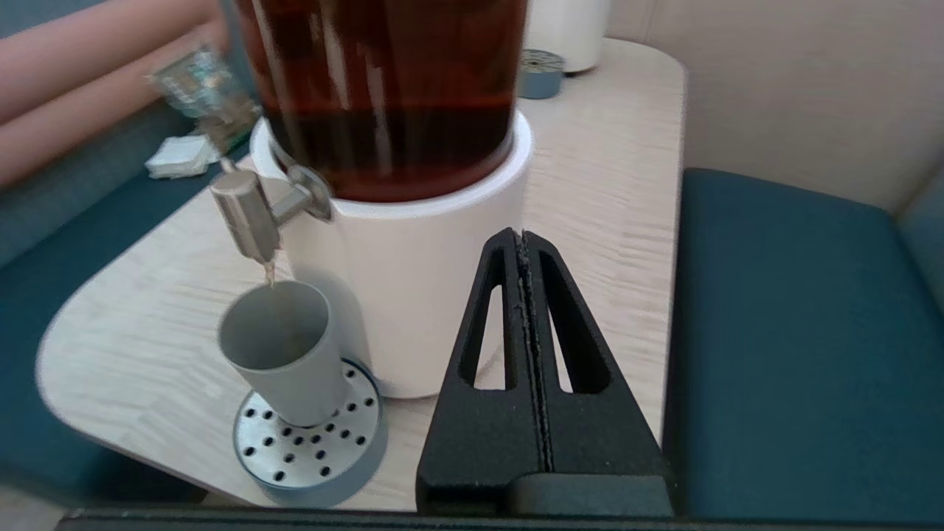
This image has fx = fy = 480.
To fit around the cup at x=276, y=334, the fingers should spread 7.1 centimeters.
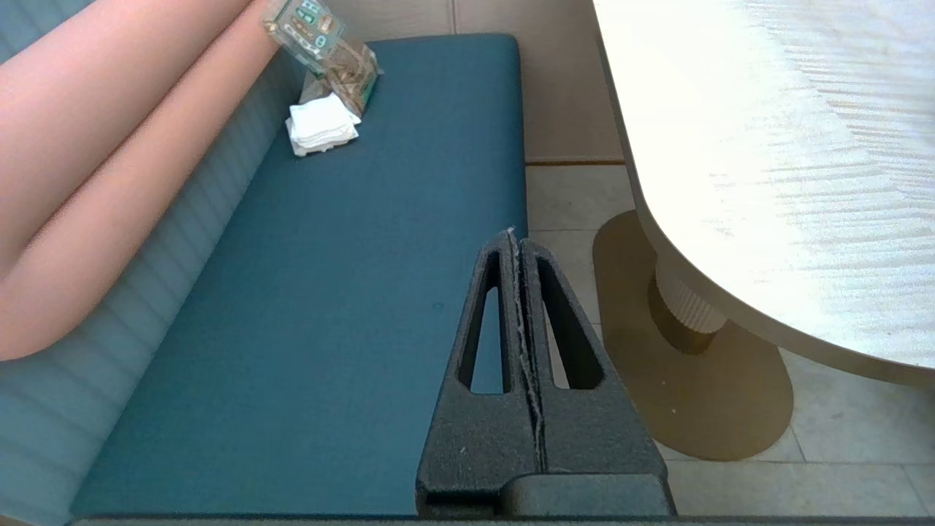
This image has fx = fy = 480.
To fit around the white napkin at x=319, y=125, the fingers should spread 14.1 centimeters.
